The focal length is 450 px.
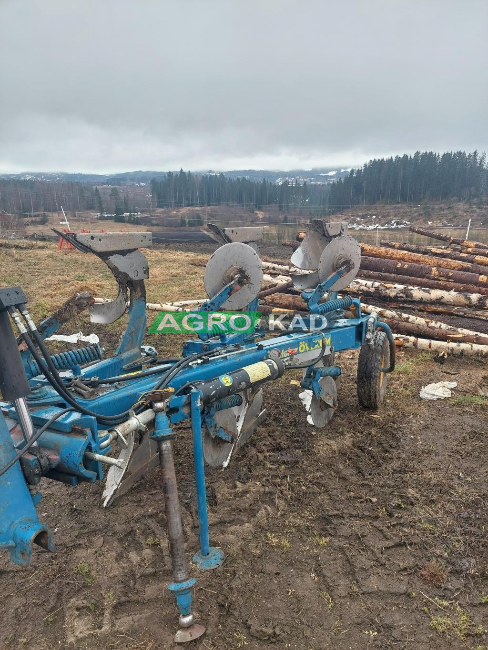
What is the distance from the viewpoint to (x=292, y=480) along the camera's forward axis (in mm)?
3990

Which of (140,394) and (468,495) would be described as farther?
(468,495)

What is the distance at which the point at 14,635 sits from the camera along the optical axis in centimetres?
254

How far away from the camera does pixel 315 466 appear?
13.8 feet

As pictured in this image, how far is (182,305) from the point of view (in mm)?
8906

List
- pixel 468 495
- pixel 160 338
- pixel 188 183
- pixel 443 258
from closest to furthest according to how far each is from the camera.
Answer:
pixel 468 495 < pixel 160 338 < pixel 443 258 < pixel 188 183

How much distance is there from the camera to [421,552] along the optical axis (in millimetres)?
3184

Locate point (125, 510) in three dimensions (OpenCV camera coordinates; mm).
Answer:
(-947, 1486, 3586)

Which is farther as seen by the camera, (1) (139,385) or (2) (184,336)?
(2) (184,336)

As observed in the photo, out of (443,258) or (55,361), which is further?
(443,258)

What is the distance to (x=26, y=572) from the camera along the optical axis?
9.83 feet

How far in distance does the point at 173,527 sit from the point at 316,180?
259 feet

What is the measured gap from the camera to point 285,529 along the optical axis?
11.1 ft

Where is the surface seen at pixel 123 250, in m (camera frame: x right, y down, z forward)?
(-0.88, -0.54, 3.27)

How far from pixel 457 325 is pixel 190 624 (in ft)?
24.5

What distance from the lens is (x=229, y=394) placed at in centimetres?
317

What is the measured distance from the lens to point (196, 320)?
12.9 feet

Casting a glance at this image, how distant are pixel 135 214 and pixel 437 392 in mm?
28011

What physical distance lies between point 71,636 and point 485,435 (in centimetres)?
421

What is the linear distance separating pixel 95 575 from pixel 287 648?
4.31ft

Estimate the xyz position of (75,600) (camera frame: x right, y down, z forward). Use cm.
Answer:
(-104, 170, 276)

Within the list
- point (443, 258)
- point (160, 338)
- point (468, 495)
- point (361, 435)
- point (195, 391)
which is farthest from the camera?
point (443, 258)

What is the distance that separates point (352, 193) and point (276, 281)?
3729 cm
